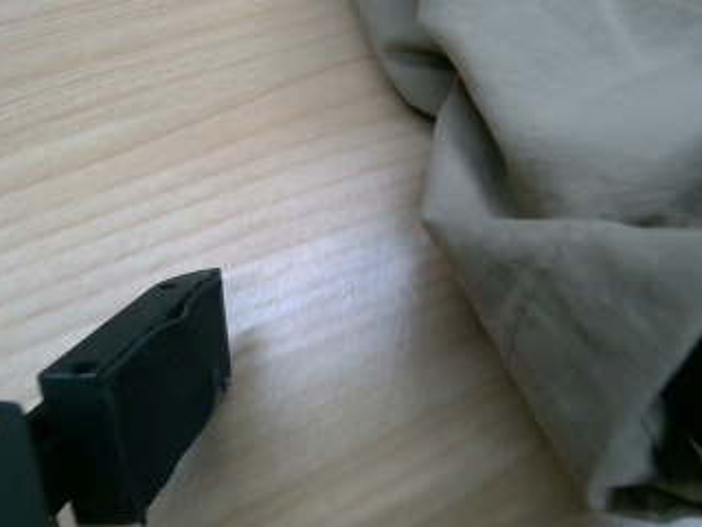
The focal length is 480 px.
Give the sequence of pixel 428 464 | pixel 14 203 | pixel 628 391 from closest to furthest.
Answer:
1. pixel 628 391
2. pixel 428 464
3. pixel 14 203

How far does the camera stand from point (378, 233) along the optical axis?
117 mm

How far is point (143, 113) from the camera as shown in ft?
0.445

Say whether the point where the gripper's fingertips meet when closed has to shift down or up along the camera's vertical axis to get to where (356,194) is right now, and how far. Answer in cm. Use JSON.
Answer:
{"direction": "up", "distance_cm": 2.5}

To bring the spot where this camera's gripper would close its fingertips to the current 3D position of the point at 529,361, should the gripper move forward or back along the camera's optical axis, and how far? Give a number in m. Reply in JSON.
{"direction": "back", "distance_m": 0.035}

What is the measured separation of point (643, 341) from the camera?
6.7cm

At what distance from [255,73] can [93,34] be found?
0.053 m

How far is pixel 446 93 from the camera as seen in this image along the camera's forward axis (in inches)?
4.72

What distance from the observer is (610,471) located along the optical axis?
2.95 inches

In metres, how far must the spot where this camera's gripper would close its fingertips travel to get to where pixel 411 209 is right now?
0.023

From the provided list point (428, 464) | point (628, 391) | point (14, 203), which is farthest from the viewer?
point (14, 203)

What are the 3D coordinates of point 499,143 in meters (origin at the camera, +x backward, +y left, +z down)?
(-0.100, -0.032, -0.026)

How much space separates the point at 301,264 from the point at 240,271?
0.014 m

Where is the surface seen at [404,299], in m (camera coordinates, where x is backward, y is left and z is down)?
(-0.109, -0.013, 0.008)

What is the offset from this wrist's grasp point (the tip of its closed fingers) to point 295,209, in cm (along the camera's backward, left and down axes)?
(-0.8, 3.2, -2.1)

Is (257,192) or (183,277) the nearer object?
(183,277)

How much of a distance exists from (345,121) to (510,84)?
0.157ft

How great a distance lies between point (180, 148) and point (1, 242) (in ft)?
0.153

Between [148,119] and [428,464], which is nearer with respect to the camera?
[428,464]

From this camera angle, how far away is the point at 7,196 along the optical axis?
0.124m

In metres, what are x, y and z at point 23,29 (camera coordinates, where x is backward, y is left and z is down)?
(-0.151, 0.099, -0.071)

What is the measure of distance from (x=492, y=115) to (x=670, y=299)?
0.175ft

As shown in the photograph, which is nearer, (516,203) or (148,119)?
(516,203)

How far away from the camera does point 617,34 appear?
117 millimetres

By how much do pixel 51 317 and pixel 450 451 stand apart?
91 millimetres

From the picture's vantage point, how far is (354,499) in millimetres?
91

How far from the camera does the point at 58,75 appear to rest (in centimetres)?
14.2
